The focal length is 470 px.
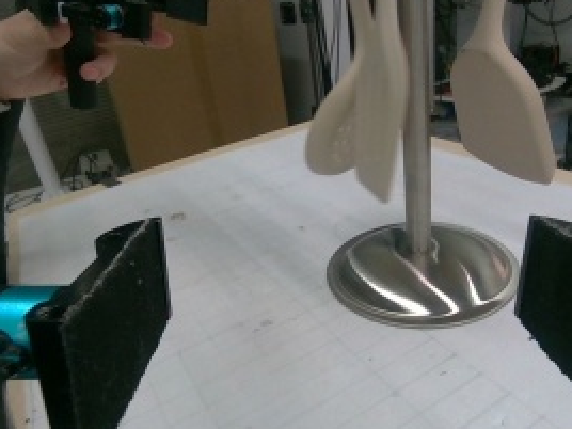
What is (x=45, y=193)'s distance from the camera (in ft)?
7.360

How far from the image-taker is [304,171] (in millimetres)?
604

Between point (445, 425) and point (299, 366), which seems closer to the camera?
point (445, 425)

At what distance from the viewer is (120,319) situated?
78 millimetres

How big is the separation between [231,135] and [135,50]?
527 millimetres

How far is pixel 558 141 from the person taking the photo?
2305mm

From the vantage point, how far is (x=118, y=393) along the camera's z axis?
0.251ft

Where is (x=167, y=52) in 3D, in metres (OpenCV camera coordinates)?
(-0.479, -0.657, 1.899)

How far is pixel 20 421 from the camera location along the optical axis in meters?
0.287

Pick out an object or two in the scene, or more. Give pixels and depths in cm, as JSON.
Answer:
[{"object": "gridded mat", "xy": [291, 387], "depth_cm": 27.9}]

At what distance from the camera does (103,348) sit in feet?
0.238

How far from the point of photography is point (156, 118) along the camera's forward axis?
1.970 metres

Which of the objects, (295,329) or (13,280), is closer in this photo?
(295,329)

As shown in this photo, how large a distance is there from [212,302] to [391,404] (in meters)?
0.170

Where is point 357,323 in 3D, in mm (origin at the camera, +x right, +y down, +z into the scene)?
(50, 76, 323)

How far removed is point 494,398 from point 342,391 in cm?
8.4

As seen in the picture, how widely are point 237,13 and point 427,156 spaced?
1.844m

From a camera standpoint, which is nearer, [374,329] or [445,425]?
[445,425]
